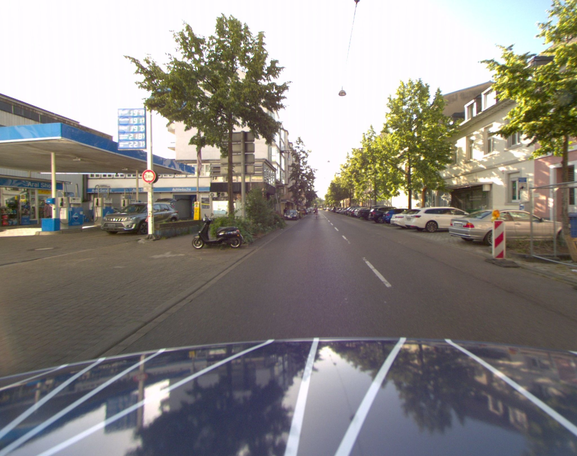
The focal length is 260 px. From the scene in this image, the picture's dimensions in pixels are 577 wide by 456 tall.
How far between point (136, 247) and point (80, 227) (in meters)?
6.57

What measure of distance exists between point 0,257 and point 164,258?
4.84 metres

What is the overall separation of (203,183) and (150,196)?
22.3 ft

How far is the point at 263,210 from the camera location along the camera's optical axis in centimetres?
1523

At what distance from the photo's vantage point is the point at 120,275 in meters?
7.03

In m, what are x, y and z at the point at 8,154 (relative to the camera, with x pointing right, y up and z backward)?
(-13.37, 3.62, -13.82)

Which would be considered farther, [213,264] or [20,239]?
[20,239]

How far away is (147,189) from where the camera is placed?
106 feet

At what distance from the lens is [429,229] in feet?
45.8

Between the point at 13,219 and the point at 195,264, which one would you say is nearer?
the point at 195,264

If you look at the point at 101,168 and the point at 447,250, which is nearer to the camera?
the point at 447,250

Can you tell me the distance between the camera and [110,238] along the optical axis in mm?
13430

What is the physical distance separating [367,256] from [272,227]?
9.55 m

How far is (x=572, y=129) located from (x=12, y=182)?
28.4 meters

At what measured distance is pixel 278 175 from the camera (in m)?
41.0

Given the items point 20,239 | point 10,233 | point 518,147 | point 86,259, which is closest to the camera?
point 86,259

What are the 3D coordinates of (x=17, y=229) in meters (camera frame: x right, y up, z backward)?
(-16.87, 0.02, -18.31)

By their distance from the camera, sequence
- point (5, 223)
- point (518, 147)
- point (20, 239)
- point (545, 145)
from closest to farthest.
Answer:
point (545, 145)
point (20, 239)
point (518, 147)
point (5, 223)

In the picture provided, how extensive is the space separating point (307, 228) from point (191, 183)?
18.4 m

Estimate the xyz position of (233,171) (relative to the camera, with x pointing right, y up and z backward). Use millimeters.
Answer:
(-2709, 2904, -13361)

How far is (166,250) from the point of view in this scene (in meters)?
10.4

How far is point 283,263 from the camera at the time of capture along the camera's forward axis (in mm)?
7908

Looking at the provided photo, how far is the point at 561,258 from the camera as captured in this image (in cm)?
639
